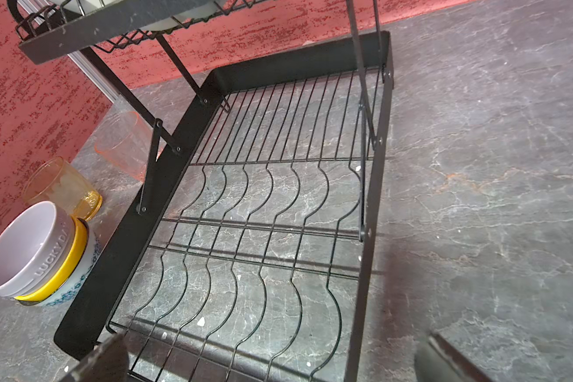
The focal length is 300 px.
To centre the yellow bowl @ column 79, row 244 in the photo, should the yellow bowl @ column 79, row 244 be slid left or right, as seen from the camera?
right
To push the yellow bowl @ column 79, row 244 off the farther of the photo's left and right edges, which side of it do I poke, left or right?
left
